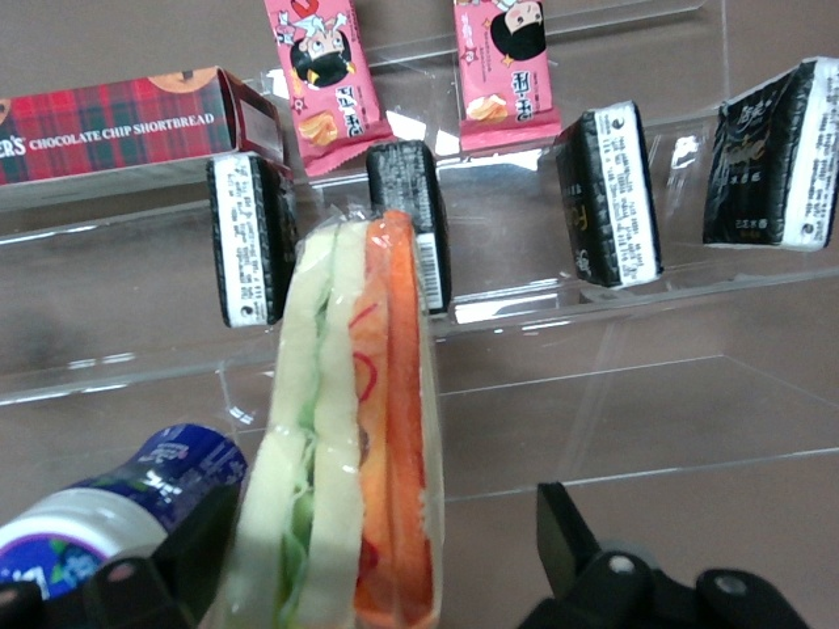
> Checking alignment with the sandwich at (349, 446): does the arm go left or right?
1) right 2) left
2
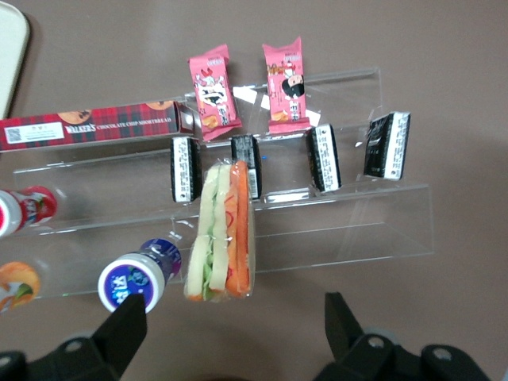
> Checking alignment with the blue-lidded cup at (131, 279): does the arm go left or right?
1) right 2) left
2
